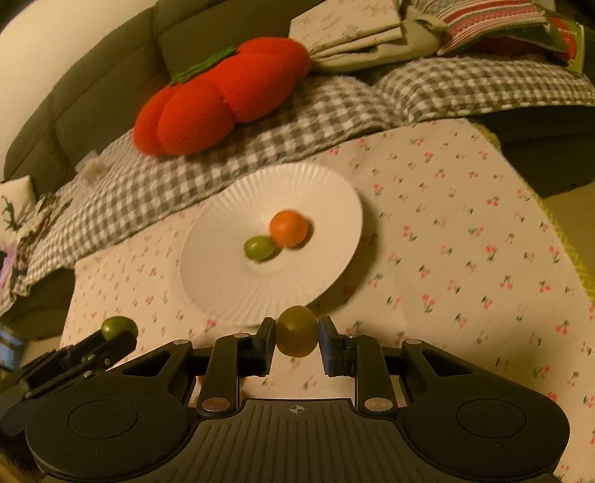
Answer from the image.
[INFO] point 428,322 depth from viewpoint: 21.7 centimeters
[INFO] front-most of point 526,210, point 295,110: point 526,210
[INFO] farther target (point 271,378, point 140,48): point 140,48
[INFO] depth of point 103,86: 66.5 centimeters
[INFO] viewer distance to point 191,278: 29.2 centimeters
